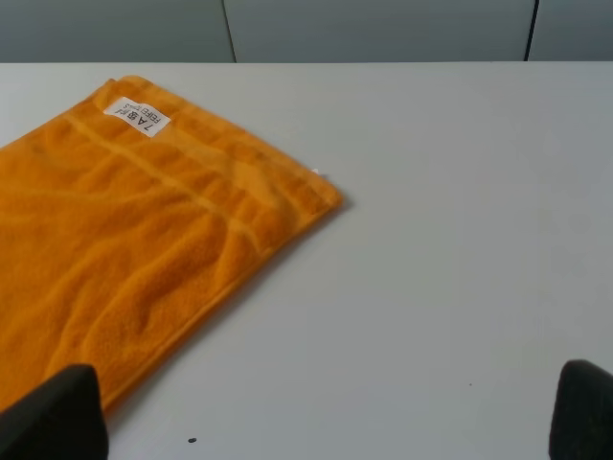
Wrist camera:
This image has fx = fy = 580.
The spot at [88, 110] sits 62.1 centimetres from the camera.
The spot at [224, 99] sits 62.3 centimetres from the camera.
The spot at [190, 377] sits 41.4 centimetres from the camera.
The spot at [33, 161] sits 56.9 centimetres from the camera.
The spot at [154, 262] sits 47.4 centimetres from the camera.
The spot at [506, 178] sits 51.8 centimetres from the camera.
